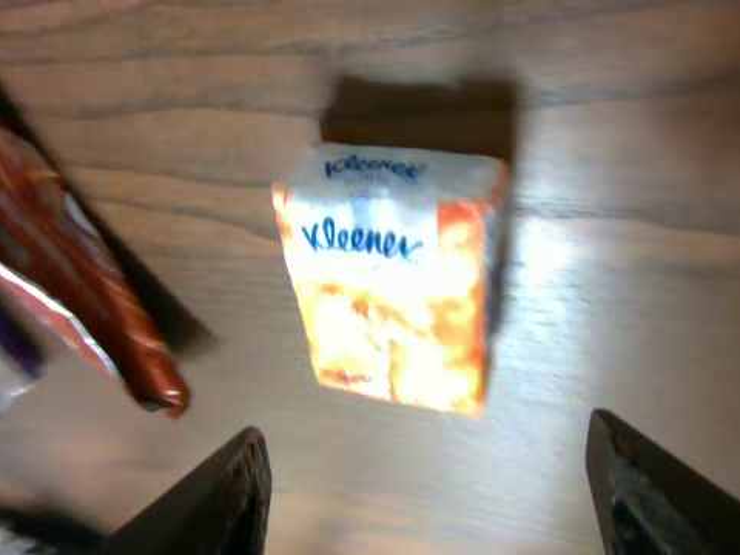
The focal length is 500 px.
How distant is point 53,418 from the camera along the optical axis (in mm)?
368

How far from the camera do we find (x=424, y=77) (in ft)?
0.38

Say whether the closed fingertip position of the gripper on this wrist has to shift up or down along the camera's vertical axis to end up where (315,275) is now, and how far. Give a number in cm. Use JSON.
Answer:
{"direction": "up", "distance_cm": 3.5}

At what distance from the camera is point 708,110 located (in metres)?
0.10

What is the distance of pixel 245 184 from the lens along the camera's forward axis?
15.7cm

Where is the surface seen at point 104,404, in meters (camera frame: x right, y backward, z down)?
(-0.160, -0.317, 0.077)

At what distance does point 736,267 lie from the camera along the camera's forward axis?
114 millimetres

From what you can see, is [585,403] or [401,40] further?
[585,403]

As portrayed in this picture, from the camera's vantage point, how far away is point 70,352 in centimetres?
28.5

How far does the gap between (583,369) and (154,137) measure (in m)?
0.15

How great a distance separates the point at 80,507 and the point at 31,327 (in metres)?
0.33

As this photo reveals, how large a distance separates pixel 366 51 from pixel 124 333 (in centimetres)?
14.9

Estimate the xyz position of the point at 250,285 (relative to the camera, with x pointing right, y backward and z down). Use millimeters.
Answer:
(-43, -189, 3)

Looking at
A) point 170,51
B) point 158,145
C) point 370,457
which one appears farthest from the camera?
point 370,457

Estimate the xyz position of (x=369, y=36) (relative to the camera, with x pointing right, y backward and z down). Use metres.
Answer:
(0.000, -0.113, -0.055)

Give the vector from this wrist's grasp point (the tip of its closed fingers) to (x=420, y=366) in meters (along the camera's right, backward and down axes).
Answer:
(0.005, -0.034, -0.012)

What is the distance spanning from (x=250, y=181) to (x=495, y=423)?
124 mm

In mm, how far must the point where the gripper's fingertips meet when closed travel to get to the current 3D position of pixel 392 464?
154

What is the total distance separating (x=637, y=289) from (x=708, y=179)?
3.5 centimetres

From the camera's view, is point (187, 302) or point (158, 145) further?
point (187, 302)

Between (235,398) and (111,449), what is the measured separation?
17.7cm

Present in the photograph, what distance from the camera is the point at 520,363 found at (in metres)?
0.16

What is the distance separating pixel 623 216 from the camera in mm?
117

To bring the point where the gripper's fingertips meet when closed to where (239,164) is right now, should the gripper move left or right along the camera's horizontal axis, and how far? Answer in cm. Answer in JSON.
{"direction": "left", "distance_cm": 4.7}

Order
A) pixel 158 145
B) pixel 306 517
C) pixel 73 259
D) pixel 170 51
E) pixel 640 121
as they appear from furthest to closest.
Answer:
pixel 306 517 → pixel 73 259 → pixel 158 145 → pixel 170 51 → pixel 640 121

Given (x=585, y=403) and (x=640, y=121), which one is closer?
(x=640, y=121)

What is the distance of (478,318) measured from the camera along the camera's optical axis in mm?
114
